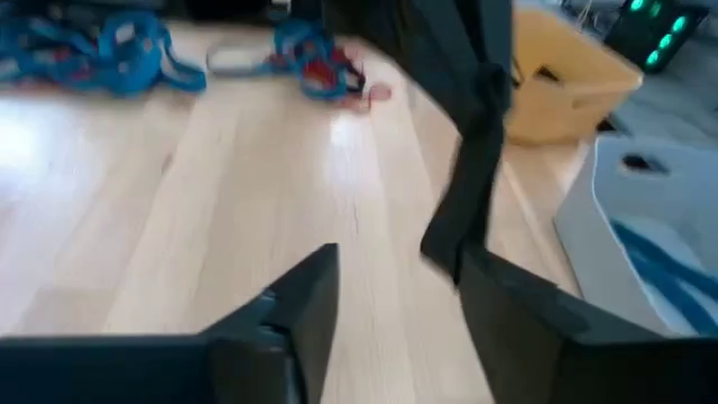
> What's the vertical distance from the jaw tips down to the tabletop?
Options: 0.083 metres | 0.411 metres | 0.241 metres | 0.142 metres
0.142 metres
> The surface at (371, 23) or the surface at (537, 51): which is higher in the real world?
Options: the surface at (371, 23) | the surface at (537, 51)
the surface at (371, 23)
